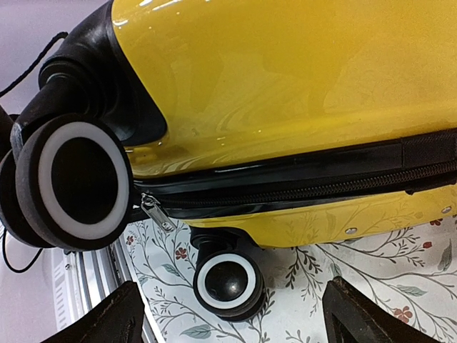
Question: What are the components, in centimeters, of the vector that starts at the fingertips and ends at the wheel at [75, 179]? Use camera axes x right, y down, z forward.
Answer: -5.7, -4.9, -1.8

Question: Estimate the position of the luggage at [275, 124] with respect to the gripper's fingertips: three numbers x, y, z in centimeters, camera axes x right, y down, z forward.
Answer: 1.7, -7.1, 0.5

